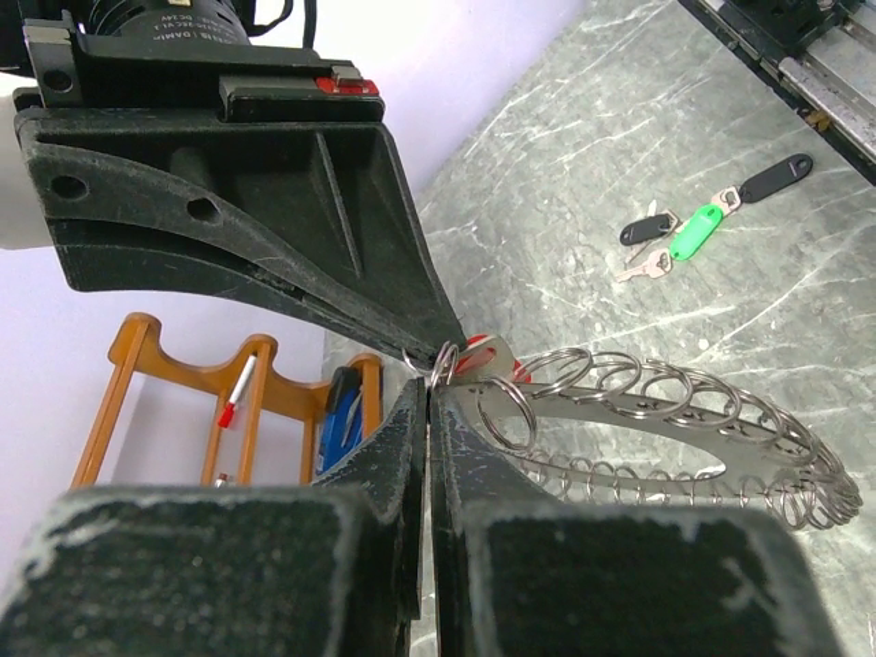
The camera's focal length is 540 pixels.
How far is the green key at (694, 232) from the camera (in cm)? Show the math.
Real size ≈ 5.0 cm
Endpoints: (673, 258), (717, 206)
Apparent size = √((717 − 673)² + (258 − 206)²) = 68 px
Depth = focal length × real size ÷ apparent size = 540 × 5.0 ÷ 68 = 39.7 cm
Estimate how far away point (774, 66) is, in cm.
42.3
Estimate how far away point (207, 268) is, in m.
0.16
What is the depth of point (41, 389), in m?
0.63
